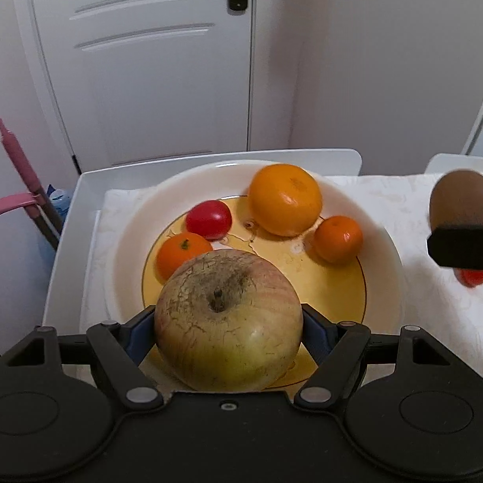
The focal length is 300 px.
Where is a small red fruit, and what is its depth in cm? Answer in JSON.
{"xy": [474, 278], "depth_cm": 19.5}
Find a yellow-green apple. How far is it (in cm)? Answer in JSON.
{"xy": [228, 321], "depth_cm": 11.1}
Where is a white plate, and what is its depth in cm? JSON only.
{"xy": [379, 246], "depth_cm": 19.7}
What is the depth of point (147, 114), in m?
1.037
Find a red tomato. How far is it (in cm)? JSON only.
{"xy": [209, 218], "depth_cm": 21.3}
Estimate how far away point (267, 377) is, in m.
0.112
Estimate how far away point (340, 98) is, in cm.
75.8
